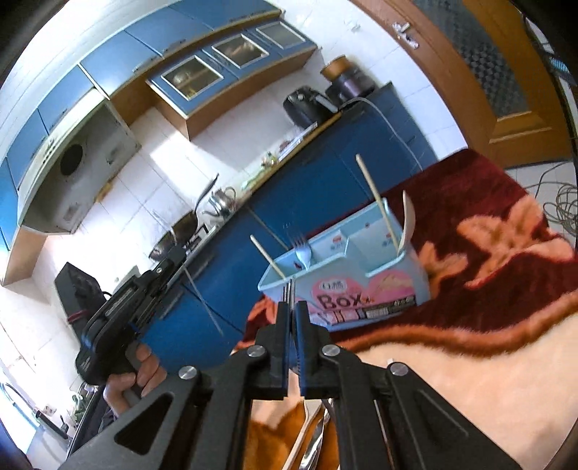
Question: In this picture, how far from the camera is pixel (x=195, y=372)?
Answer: 6.6 cm.

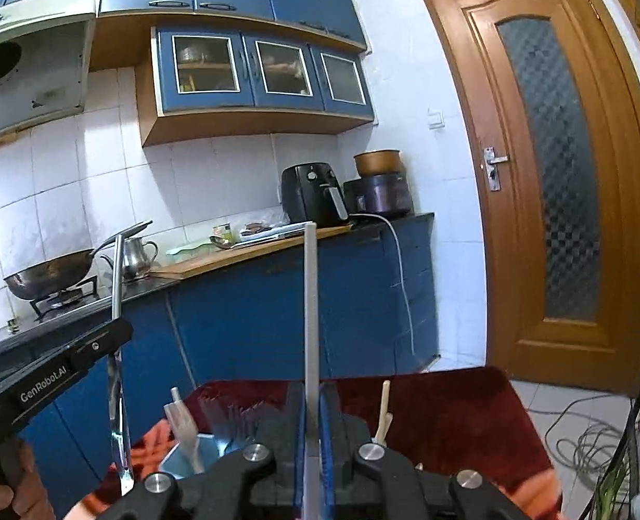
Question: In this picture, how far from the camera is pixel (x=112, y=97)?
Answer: 101.3 cm.

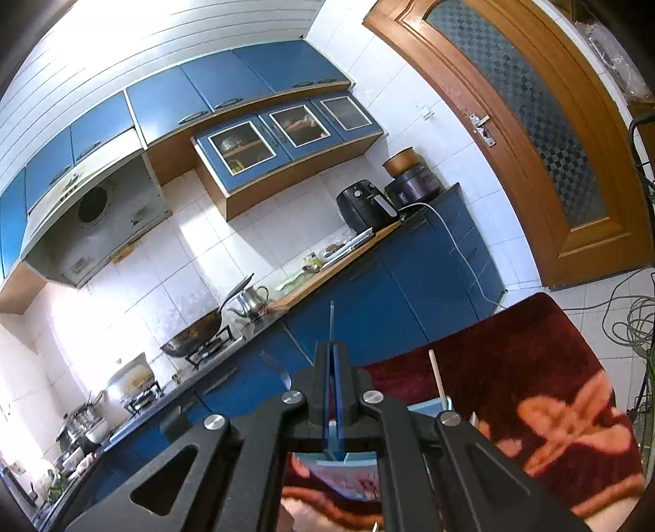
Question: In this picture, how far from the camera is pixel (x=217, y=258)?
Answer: 122.9 cm.

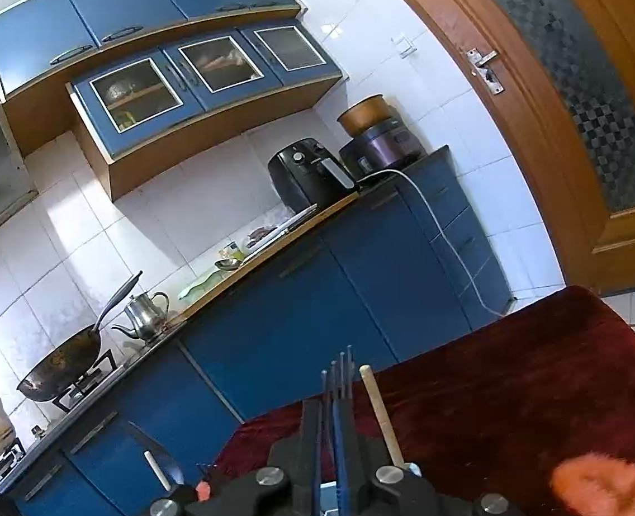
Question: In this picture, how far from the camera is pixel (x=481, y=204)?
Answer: 136.5 cm.

